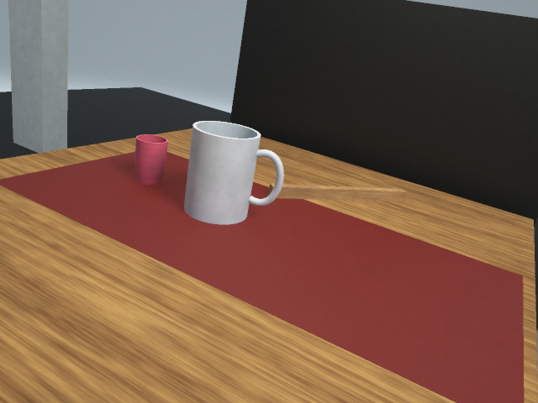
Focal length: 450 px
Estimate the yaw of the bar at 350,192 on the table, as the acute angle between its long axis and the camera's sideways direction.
20°
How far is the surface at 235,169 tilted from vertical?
0°
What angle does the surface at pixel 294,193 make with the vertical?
0°
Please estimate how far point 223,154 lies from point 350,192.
28.5cm
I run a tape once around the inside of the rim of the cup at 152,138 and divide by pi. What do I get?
4.1cm
